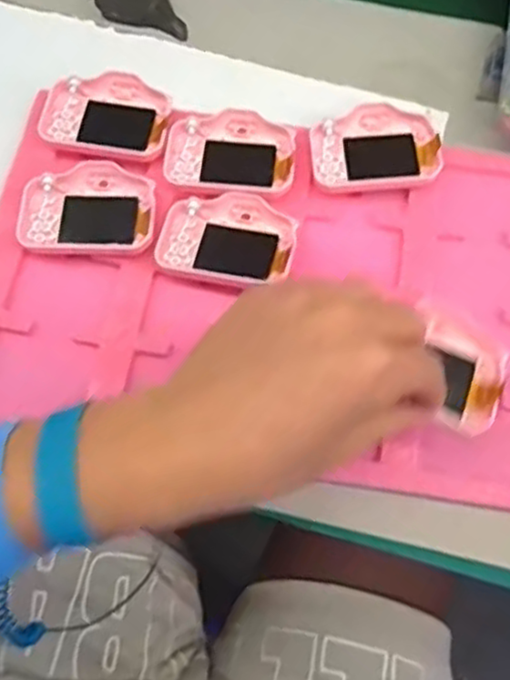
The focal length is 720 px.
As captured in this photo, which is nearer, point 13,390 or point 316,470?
point 316,470

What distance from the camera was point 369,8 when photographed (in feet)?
1.652

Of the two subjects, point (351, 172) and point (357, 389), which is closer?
point (357, 389)

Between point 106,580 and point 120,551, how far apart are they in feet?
0.071

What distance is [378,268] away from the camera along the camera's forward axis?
0.452 metres

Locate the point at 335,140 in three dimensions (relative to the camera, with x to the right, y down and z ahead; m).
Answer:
(0.054, -0.133, 0.467)

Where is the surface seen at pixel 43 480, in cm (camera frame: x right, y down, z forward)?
(-8.7, 5.7, 30.7)

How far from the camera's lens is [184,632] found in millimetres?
576

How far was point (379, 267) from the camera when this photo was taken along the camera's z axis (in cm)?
45.2

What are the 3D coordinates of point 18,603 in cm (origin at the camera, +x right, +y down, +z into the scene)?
(-15.8, 17.4, 50.6)

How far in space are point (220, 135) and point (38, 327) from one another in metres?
0.171

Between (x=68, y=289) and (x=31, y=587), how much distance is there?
0.211m

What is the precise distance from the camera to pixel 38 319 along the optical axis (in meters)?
0.444

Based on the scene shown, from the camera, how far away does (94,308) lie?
17.54 inches

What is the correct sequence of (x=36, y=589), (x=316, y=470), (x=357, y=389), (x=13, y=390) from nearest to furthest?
(x=357, y=389)
(x=316, y=470)
(x=13, y=390)
(x=36, y=589)

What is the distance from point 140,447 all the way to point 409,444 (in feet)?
0.571

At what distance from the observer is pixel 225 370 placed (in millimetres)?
303

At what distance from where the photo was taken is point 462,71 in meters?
0.499

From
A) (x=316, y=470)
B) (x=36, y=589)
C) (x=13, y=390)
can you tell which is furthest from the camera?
(x=36, y=589)

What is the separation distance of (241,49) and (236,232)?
16.1cm

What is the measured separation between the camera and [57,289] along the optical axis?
0.449 m

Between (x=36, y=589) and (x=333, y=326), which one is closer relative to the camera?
(x=333, y=326)

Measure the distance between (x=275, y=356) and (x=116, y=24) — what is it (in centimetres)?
34.6
